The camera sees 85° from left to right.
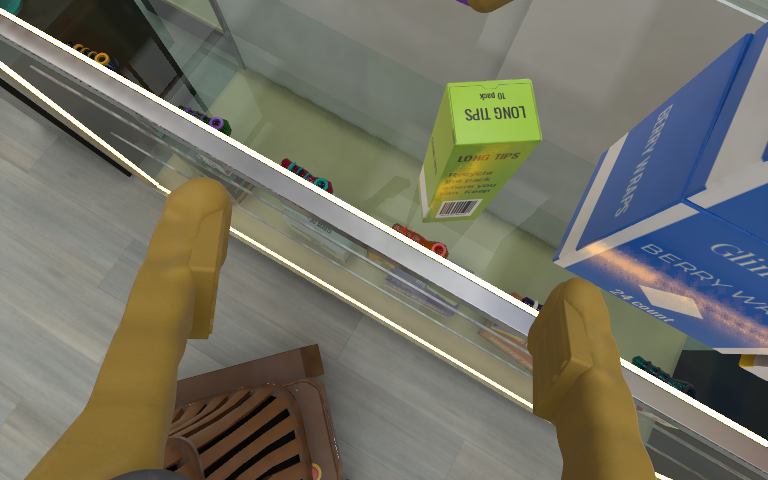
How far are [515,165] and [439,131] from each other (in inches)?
2.06

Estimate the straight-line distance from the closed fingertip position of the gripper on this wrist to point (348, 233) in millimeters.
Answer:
239

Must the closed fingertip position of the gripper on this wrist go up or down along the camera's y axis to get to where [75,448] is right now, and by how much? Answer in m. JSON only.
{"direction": "down", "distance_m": 0.019}

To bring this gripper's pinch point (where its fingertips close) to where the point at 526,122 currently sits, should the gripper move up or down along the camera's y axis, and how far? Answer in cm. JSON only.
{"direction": "up", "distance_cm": 7.4}

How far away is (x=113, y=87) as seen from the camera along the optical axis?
399mm

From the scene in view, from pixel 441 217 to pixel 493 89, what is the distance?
140mm

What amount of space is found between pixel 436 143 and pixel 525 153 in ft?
0.198

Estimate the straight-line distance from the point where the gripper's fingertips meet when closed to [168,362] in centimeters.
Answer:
7.6

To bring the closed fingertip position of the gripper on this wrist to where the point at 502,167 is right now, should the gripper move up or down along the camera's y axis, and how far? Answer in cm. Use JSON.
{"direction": "up", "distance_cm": 5.4}

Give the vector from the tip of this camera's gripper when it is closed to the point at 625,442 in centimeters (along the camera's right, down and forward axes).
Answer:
(4.6, 3.2, -5.1)

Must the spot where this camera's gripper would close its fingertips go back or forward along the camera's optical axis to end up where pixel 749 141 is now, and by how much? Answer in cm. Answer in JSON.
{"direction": "forward", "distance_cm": 5.1}

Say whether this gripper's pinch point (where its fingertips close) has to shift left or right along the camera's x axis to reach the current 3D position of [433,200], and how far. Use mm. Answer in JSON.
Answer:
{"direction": "right", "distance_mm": 35}

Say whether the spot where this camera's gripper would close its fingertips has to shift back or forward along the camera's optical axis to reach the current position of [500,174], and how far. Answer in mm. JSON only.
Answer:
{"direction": "forward", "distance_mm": 141}

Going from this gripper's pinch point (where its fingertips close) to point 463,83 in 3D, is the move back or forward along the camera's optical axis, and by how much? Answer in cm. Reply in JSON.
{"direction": "forward", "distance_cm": 10.4}

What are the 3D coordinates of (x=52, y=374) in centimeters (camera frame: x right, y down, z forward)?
(-99.6, 40.4, 126.7)

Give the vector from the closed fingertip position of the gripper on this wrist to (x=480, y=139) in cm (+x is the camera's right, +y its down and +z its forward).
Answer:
(5.1, -6.4, 9.6)

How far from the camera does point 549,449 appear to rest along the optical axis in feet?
4.133

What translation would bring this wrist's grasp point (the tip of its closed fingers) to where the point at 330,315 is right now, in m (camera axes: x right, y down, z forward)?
(-0.172, 0.231, 1.201)

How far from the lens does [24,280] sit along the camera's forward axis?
133.3cm

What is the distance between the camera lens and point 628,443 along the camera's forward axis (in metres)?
0.085
